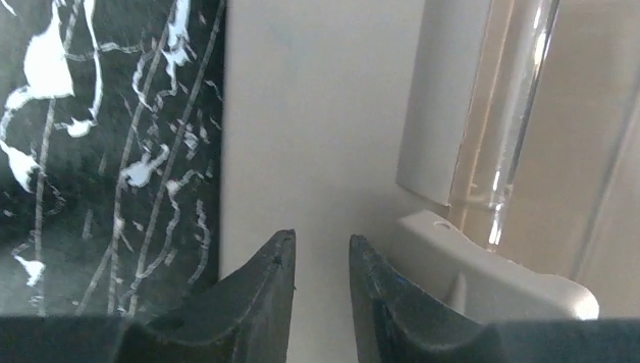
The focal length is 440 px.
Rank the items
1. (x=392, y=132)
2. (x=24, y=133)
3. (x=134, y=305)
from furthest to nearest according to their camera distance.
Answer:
1. (x=134, y=305)
2. (x=392, y=132)
3. (x=24, y=133)

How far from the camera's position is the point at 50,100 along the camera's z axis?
130mm

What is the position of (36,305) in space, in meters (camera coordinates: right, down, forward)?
(-0.092, 0.040, 0.142)

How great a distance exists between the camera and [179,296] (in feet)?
0.658

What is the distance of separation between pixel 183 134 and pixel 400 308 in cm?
12.6

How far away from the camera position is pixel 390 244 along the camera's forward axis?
15.5 cm

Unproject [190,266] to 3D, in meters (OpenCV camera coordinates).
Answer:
(-0.059, 0.039, 0.202)

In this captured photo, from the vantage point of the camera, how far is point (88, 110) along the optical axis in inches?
5.56

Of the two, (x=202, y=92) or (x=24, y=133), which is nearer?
(x=24, y=133)

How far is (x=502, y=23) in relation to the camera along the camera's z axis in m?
0.134

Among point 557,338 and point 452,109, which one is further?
point 452,109

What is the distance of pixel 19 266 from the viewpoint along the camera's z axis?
0.443 feet

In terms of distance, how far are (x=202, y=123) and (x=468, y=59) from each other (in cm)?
10.8

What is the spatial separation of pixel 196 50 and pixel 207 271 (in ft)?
0.339

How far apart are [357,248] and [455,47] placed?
7.1cm

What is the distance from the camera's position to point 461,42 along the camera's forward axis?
0.455ft

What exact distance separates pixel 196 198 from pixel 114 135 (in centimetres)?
5.1

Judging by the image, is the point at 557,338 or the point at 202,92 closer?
the point at 557,338

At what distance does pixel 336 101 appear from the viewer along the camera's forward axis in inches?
6.16

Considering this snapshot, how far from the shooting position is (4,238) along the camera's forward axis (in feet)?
0.424

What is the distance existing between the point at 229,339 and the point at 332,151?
10.5 centimetres

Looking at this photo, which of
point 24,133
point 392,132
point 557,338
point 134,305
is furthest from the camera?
point 134,305

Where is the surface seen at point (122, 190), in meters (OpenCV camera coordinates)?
(-0.071, 0.003, 0.160)
